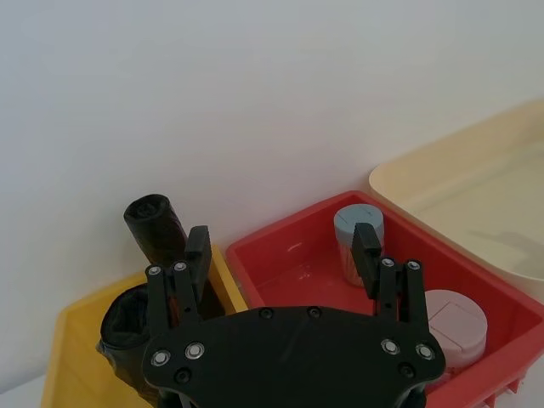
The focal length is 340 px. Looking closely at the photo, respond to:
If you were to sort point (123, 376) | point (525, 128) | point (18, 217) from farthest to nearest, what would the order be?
point (525, 128), point (18, 217), point (123, 376)

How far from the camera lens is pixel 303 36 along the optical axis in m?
0.335

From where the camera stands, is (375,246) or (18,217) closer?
(375,246)

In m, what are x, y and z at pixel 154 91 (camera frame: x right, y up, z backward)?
(-0.105, 0.102, -0.298)

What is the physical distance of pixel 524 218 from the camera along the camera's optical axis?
16.73 inches

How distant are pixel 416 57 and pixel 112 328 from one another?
16.58 inches

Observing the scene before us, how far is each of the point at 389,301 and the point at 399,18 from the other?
1.163ft

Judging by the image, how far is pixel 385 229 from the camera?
14.22 inches

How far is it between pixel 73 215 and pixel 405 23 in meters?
0.406

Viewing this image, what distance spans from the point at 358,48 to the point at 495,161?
0.316m

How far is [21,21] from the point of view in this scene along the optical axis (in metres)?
0.241

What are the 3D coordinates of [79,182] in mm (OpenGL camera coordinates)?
(-173, 21, -300)

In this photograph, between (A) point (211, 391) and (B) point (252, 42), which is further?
(B) point (252, 42)

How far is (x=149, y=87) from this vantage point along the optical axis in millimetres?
295

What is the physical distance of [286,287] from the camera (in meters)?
0.395

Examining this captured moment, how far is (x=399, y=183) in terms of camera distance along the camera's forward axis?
46.0 cm

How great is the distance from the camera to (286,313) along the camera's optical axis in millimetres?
119

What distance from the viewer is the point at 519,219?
42.4 centimetres

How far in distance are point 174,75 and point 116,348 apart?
23.0 centimetres

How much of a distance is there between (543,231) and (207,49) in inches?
17.16

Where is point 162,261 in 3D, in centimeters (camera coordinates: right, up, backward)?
(-9.9, -5.1, -30.6)

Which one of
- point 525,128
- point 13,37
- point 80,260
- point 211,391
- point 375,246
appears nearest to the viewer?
point 211,391
